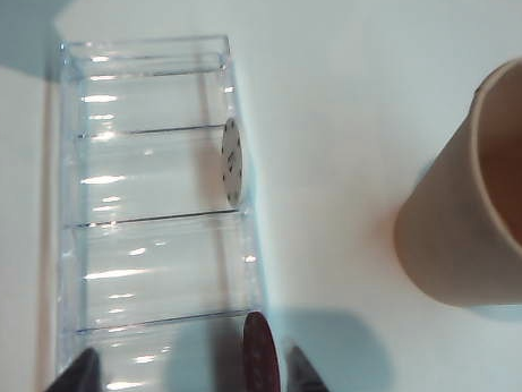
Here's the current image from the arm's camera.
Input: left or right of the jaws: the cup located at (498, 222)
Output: Right.
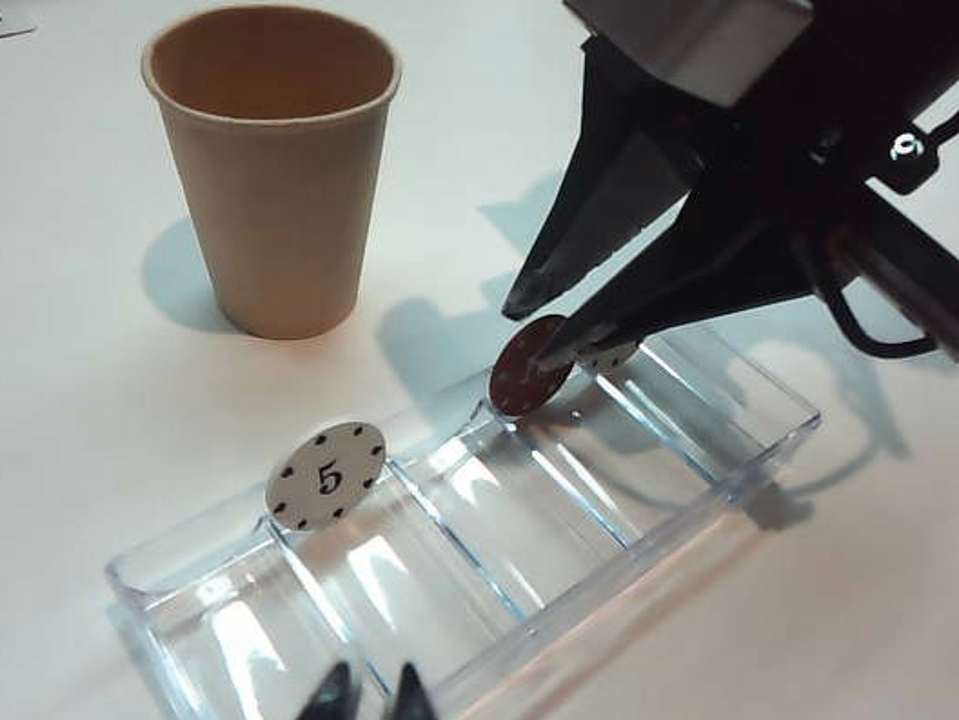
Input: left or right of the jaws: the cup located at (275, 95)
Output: Left.
